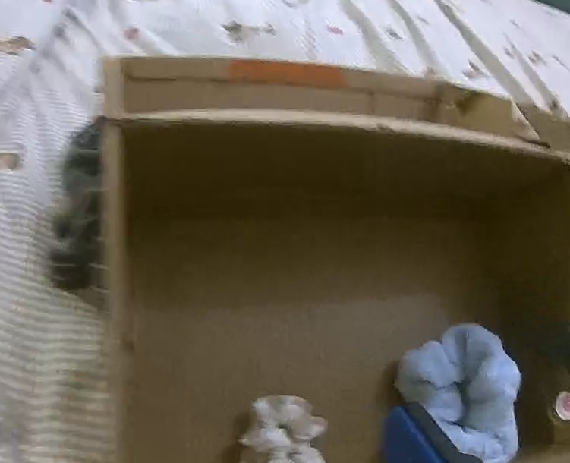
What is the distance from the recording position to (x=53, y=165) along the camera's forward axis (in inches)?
14.62

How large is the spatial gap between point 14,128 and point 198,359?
1.007ft

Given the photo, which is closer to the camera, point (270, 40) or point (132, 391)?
point (132, 391)

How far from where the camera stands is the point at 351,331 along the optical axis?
288 millimetres

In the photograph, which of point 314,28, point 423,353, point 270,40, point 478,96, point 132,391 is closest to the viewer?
point 132,391

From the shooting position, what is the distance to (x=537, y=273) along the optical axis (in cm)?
30.1

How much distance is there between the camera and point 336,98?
0.395 meters

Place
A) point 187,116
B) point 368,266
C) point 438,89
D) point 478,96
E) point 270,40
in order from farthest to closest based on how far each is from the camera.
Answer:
point 270,40 > point 438,89 > point 478,96 > point 368,266 > point 187,116

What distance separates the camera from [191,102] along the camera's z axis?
0.359m

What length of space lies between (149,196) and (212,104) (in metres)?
0.144

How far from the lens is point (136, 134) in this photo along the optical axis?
19.0 centimetres

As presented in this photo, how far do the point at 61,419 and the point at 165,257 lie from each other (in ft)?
0.381

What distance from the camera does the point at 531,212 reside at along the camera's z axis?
307 mm

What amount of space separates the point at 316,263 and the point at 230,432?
0.117 meters

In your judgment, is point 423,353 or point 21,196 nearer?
point 423,353

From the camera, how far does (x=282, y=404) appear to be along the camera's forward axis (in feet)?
0.801

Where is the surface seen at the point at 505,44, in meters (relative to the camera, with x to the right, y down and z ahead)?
(0.450, -0.366, 0.799)

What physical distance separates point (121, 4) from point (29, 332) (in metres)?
0.570

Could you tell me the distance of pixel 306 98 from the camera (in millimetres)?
387

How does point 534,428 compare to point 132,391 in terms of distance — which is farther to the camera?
point 534,428

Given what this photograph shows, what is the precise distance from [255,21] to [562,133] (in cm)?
45.9

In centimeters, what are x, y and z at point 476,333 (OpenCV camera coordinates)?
(12.2, 6.0, 27.1)

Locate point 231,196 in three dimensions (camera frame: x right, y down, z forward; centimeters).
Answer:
(-3.1, -2.0, 26.6)
